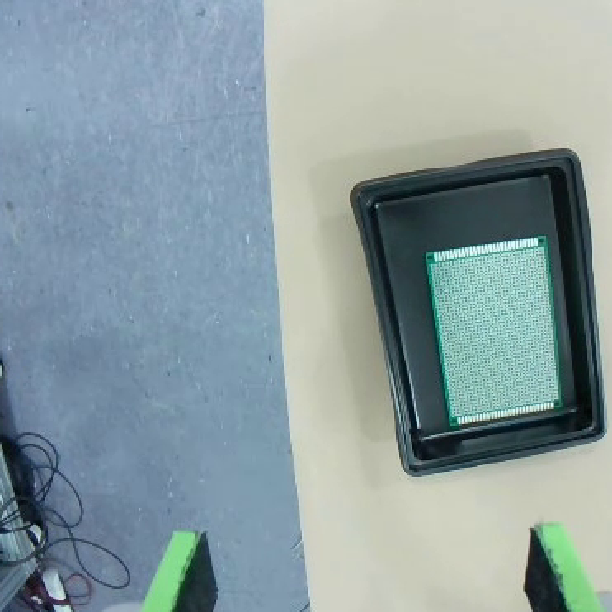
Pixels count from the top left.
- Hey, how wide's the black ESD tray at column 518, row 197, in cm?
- 13.3 cm
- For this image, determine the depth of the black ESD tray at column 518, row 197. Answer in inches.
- 14.1 in
